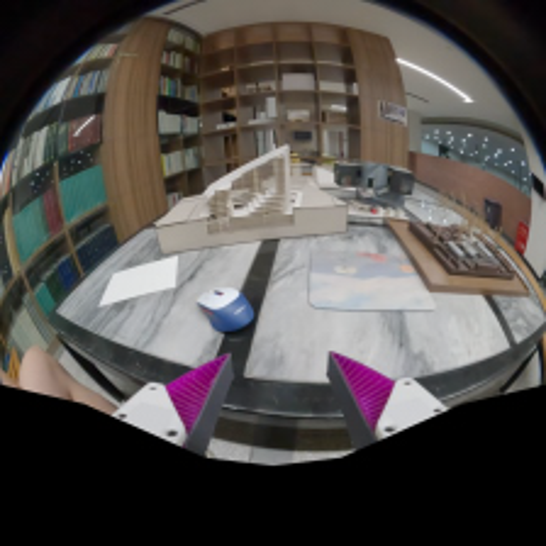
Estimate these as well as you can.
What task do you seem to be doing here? Probably reaching for the computer mouse
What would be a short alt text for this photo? Gripper over a marble-patterned table near bookshelves
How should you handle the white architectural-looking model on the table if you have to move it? Support it from its base and move it slowly, since its thin upper parts look fragile.
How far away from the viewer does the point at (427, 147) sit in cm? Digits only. 450.1
